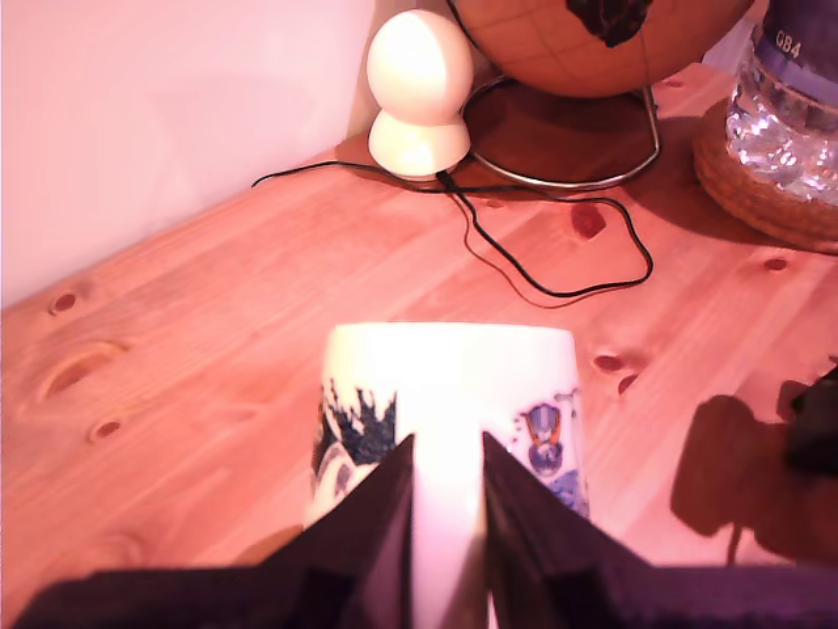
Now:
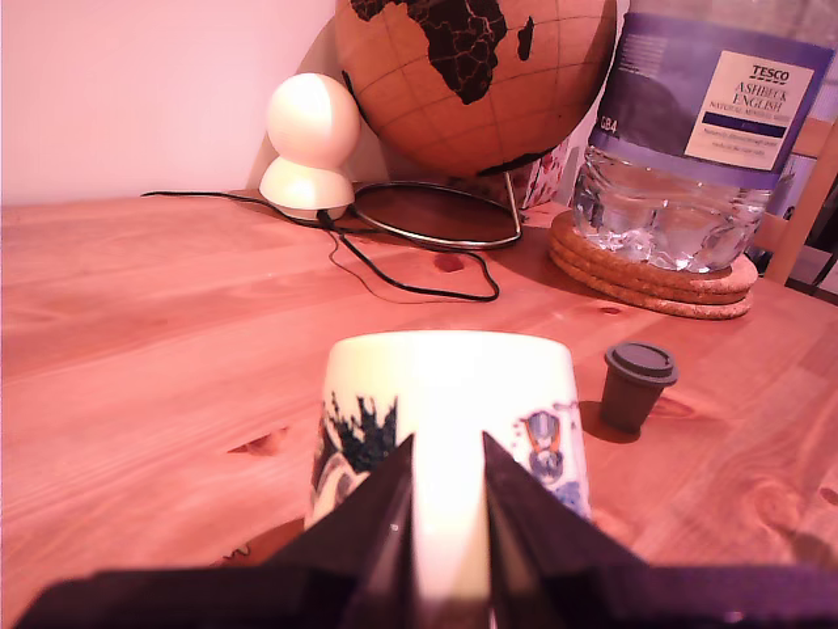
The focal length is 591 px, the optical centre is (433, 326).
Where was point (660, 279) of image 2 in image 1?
[834, 222]
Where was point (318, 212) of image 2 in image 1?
[438, 174]
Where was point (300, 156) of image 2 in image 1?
[411, 115]
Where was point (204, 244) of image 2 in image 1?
[343, 255]
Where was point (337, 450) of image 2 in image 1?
moved
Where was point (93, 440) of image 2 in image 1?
hidden
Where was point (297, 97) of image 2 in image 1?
[404, 55]
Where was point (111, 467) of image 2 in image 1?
hidden
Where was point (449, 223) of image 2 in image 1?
[575, 141]
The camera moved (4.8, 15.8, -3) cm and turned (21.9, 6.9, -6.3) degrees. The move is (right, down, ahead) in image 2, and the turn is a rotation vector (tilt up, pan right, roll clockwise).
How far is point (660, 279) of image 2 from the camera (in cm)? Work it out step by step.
Same point in image 1: (834, 222)
Lens distortion: small
Corrected for the turn = (834, 222) rotated by (-21.9, -6.9, 6.3) degrees = (740, 489)
Shift in y = 489 - 279 = 210 px
Pixels from centre = 489 - 326 = 163 px
Depth = (focal length * move down - pixels from centre * move ahead) / shift = (591 * 15.8 - 163 * (-3)) / 210 = (9337.8 - (-489)) / 210 = 9826.8 / 210 = 46.8 cm
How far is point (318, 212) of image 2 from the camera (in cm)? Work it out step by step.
Same point in image 1: (438, 174)
Lens distortion: small
Corrected for the turn = (438, 174) rotated by (-21.9, -6.9, 6.3) degrees = (371, 401)
Shift in y = 401 - 212 = 189 px
Pixels from centre = 401 - 326 = 75 px
Depth = (focal length * move down - pixels from centre * move ahead) / shift = (591 * 15.8 - 75 * (-3)) / 189 = (9337.8 - (-225)) / 189 = 9562.8 / 189 = 50.6 cm
